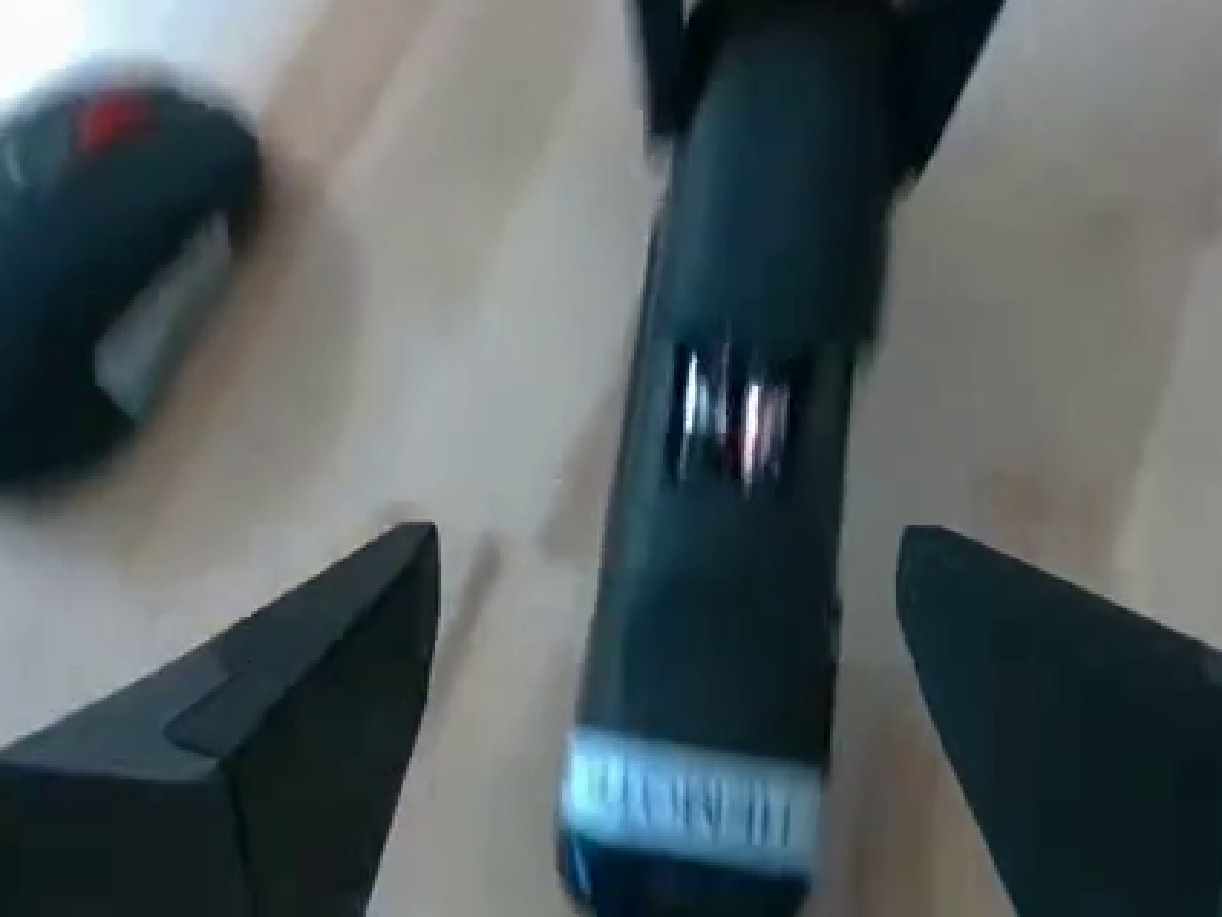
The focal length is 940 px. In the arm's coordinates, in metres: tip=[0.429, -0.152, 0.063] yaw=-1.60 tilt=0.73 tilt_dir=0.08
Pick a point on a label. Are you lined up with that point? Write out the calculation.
Label: pixel (672, 800)
Going straight down, the gripper lands at: (671, 628)
Offset right in the picture ~ 0.000 m
Offset up in the picture ~ -0.026 m
Picture right, in the arm's axes = (cos(yaw), sin(yaw)) = (cos(-1.60), sin(-1.60)) = (-0.029, -1.000)
Picture up, in the arm's axes = (-sin(yaw), cos(yaw)) = (1.000, -0.029)
Move = offset right * picture right + offset up * picture up = 0.000 * (-0.029, -1.000) + (-0.026) * (1.000, -0.029) = (-0.026, 0.001) m
Target = tip + move = (0.429, -0.152) + (-0.026, 0.001) = (0.403, -0.151) m
Length of the move = sqrt((-0.026)**2 + 0.001**2) = 0.026 m
Lined up (within 0.02 m)? 0.026 >= 0.02, so no
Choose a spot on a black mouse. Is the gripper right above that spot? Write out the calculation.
Black mouse: pixel (59, 263)
Going straight down, the gripper lands at: (671, 628)
Offset right in the picture ~ -0.113 m
Offset up in the picture ~ 0.067 m
Picture right, in the arm's axes = (cos(yaw), sin(yaw)) = (cos(-1.60), sin(-1.60)) = (-0.029, -1.000)
Picture up, in the arm's axes = (-sin(yaw), cos(yaw)) = (1.000, -0.029)
Move = offset right * picture right + offset up * picture up = -0.113 * (-0.029, -1.000) + 0.067 * (1.000, -0.029) = (0.070, 0.111) m
Target = tip + move = (0.429, -0.152) + (0.070, 0.111) = (0.499, -0.041) m
Length of the move = sqrt(0.070**2 + 0.111**2) = 0.131 m
Lined up (within 0.02 m)? 0.131 >= 0.02, so no
